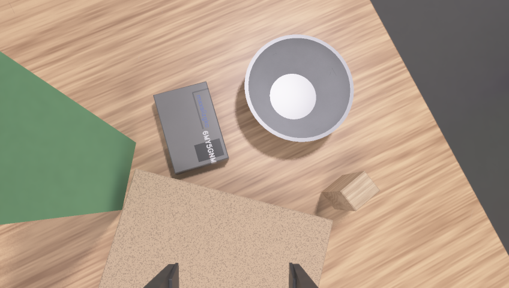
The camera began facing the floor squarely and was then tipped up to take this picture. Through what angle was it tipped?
~10 deg
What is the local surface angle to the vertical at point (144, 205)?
~90 deg
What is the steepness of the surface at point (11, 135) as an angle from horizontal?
~90 deg
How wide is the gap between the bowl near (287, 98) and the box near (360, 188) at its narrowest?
~0.038 metres
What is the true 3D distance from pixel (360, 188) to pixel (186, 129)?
~0.149 metres
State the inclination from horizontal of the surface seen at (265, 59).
~55 deg
